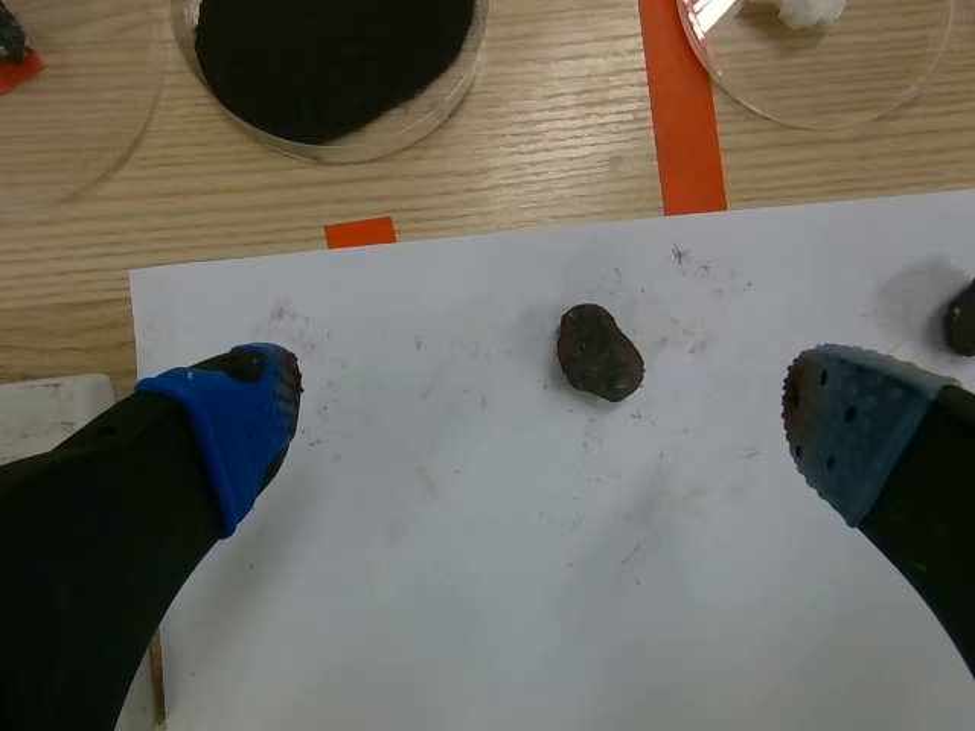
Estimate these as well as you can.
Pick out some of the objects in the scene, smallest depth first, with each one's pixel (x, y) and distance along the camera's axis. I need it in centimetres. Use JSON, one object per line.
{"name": "dark brown rock", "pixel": [594, 355], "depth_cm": 15.6}
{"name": "clear petri dish", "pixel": [66, 127], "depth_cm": 17.5}
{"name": "white paper sheet", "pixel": [450, 536], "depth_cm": 17.6}
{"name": "black powder", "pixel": [316, 72], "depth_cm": 17.7}
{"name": "red tape strip", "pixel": [375, 230], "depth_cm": 17.9}
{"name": "clear petri dish", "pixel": [404, 125], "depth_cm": 18.1}
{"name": "red tape strip", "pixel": [687, 145], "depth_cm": 18.6}
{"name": "clear petri dish", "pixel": [878, 57], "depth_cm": 19.0}

